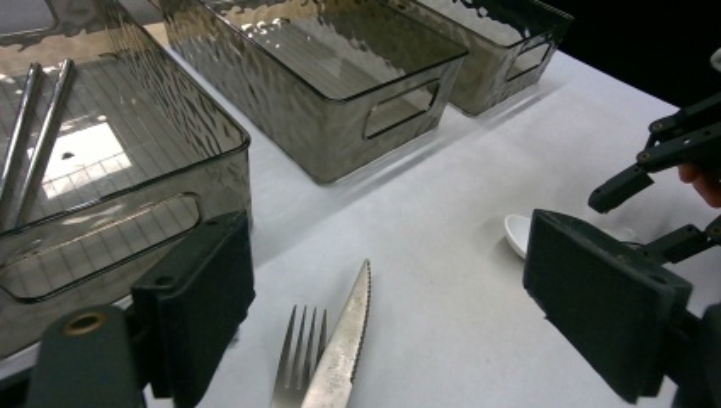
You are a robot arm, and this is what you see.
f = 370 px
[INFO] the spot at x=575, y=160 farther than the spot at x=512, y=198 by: 5cm
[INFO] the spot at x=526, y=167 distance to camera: 34cm
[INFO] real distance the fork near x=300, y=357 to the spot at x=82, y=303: 11cm
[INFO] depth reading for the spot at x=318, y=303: 22cm
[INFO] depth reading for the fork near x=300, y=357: 20cm
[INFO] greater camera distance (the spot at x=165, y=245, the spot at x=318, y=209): The spot at x=318, y=209
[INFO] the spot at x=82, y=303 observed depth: 18cm
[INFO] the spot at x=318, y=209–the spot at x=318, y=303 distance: 7cm
